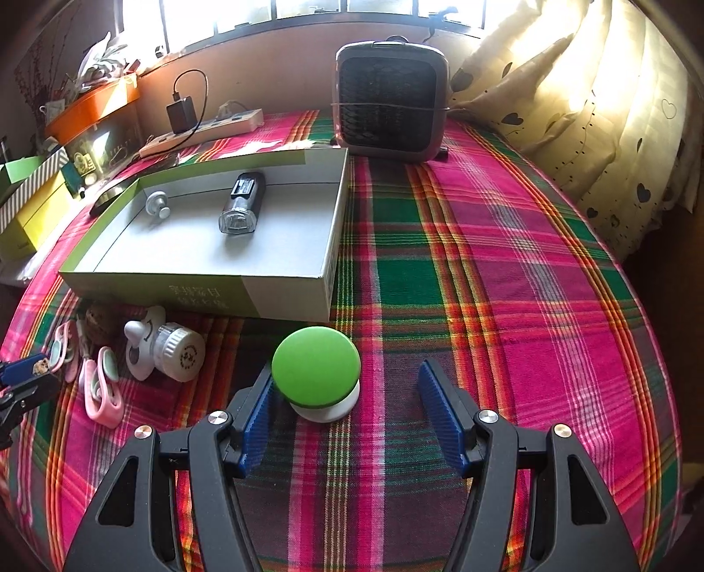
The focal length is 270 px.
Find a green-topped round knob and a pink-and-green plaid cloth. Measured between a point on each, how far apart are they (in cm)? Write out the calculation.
Green-topped round knob: at (316, 366), depth ~ 9.7 cm
Pink-and-green plaid cloth: at (467, 263), depth ~ 16.8 cm
Offset across the image ~ 10.3 cm
Depth offset = 16.8 - 9.7 = 7.1 cm
Straight-line distance = sqrt(offset across the image**2 + depth offset**2) = sqrt(10.3**2 + 7.1**2) = 12.5 cm
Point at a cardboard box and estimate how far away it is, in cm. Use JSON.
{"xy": [221, 276], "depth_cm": 11.5}
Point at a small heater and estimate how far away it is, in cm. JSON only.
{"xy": [390, 106], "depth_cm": 21.1}
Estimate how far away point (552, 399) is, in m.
0.108
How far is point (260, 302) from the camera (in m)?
0.128
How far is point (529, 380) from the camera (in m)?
0.117
